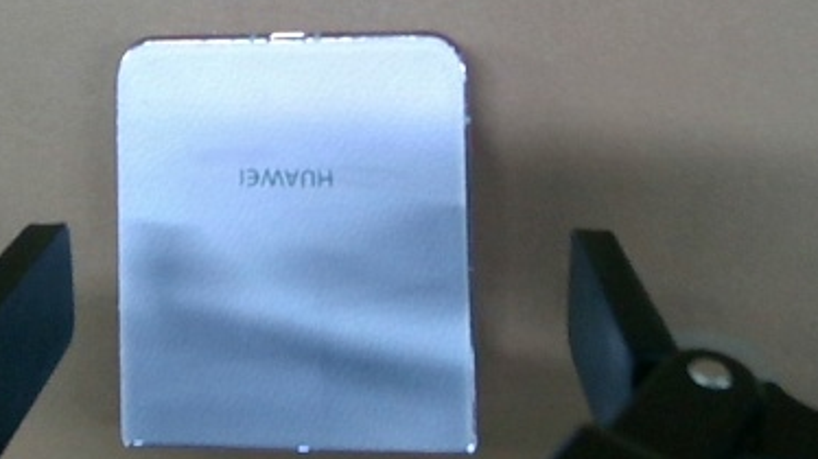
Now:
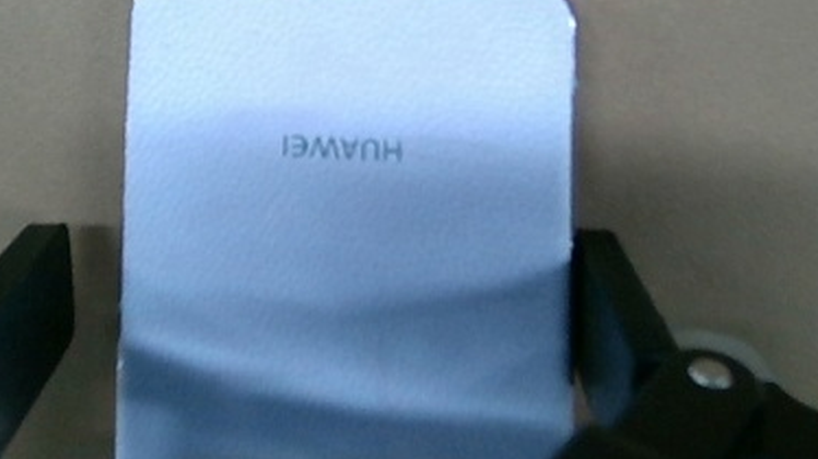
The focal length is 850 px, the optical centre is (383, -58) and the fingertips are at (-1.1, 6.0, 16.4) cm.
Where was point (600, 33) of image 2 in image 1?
[498, 73]
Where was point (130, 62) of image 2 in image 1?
[117, 115]
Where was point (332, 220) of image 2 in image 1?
[280, 235]
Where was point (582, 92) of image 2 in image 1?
[478, 124]
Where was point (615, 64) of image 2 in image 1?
[512, 97]
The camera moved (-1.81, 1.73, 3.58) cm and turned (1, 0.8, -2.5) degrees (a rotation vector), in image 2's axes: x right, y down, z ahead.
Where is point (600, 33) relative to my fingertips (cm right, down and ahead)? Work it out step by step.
In image 1: (498, 73)
Lens distortion: small
With the camera's turn undone = (498, 73) rotated by (-1, -0.8, 2.5) degrees = (480, 93)
Disparity in x = 480 - 600 = -120 px
Pixels from centre = 480 - 383 = 97 px
Depth = (focal length × move right - pixels from centre × move ahead) / disparity = (850 × (-1.81) - 97 × 3.58) / (-120) = (-1538.5 - 347.26) / (-120) = -1885.76 / (-120) = 15.7 cm
Right of the camera = (x - centre x) × depth / focal length = (600 - 383) × 15.7 / 850 = 4.0 cm
Down from the camera = (y - centre y) × depth / focal length = (33 - (-58)) × 15.7 / 850 = 1.7 cm
From the fingertips = (right, down, depth) - fingertips = (4.0, 1.7, 15.7) - (-1.1, 6.0, 16.4) = (5.1, -4.3, -0.7) cm
Between the fingers? no
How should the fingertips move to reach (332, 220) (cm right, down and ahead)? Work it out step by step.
In image 1: (280, 235)
Lens distortion: small
With the camera's turn undone = (280, 235) rotated by (-1, -0.8, 2.5) degrees = (254, 247)
Disparity in x = 254 - 332 = -78 px
Pixels from centre = 254 - 383 = -129 px
Depth = (focal length × move right - pixels from centre × move ahead) / disparity = (850 × (-1.81) - (-129) × 3.58) / (-78) = (-1538.5 - (-461.82)) / (-78) = -1076.68 / (-78) = 13.8 cm
Right of the camera = (x - centre x) × depth / focal length = (332 - 383) × 13.8 / 850 = -0.8 cm
Down from the camera = (y - centre y) × depth / focal length = (220 - (-58)) × 13.8 / 850 = 4.5 cm
From the fingertips = (right, down, depth) - fingertips = (-0.8, 4.5, 13.8) - (-1.1, 6.0, 16.4) = (0.3, -1.5, -2.6) cm
Between the fingers? maybe
